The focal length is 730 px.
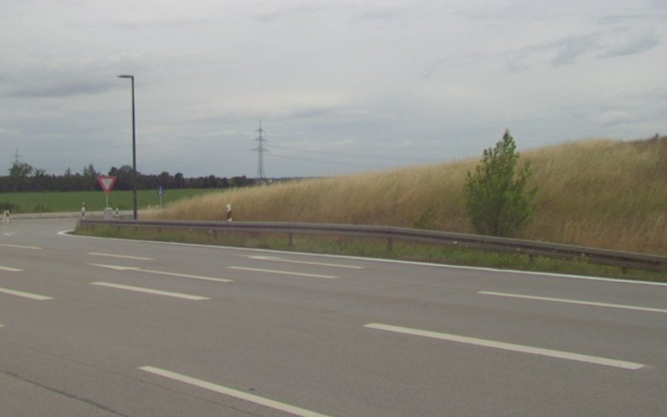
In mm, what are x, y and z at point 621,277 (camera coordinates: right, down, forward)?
(5284, 1248, 14510)

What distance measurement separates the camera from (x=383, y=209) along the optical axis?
26.8 meters

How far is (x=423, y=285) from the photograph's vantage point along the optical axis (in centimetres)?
1311

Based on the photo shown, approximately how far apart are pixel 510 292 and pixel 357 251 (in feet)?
27.2

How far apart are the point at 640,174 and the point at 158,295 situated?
22.3 m

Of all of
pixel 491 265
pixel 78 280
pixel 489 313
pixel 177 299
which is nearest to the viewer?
pixel 489 313

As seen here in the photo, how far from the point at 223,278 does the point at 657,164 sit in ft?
74.6

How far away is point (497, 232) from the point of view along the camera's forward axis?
2034 centimetres

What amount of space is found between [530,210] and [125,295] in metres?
11.9

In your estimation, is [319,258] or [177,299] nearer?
[177,299]

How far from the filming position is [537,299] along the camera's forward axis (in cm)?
1121

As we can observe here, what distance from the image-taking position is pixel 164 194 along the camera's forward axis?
7192cm

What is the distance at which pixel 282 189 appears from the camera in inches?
1357

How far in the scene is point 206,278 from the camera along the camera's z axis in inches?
550

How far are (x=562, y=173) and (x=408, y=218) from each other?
329 inches

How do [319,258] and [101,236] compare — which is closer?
[319,258]

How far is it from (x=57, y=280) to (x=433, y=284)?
689 cm

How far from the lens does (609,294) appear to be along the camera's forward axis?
12.0 metres

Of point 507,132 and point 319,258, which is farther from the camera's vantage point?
point 507,132

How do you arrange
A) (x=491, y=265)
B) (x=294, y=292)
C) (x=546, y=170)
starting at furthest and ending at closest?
(x=546, y=170)
(x=491, y=265)
(x=294, y=292)

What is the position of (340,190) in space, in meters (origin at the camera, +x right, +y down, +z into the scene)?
(0.20, -0.73, 30.75)

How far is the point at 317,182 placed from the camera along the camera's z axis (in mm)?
33766

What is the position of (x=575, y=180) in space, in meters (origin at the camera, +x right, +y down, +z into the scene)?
(8.50, -1.01, 27.43)
